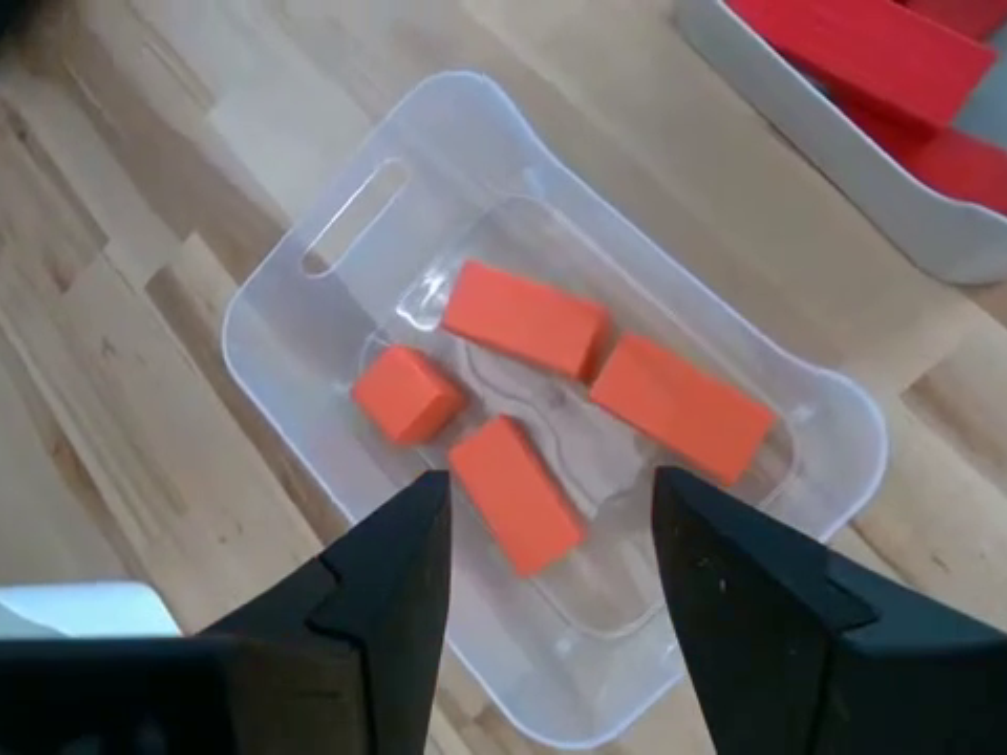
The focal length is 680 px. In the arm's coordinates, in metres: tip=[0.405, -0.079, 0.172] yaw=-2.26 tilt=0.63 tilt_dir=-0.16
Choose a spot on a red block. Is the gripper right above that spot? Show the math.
Red block: at (898, 63)
Spot straight below the gripper: (673, 498)
Error right in the image: about 0.086 m
Error up in the image: about 0.150 m
Image right, in the arm's axes = (cos(yaw), sin(yaw)) = (cos(-2.26), sin(-2.26)) = (-0.636, -0.772)
Image up, in the arm's axes = (-sin(yaw), cos(yaw)) = (0.772, -0.636)
Move = error right * image right + error up * image up = 0.086 * (-0.636, -0.772) + 0.150 * (0.772, -0.636) = (0.061, -0.162) m
Goal = tip + move = (0.405, -0.079) + (0.061, -0.162) = (0.466, -0.241) m
Distance to move = sqrt(0.061^2 + (-0.162)^2) = 0.173 m
Lined up (within 0.02 m)? 0.173 >= 0.02, so no
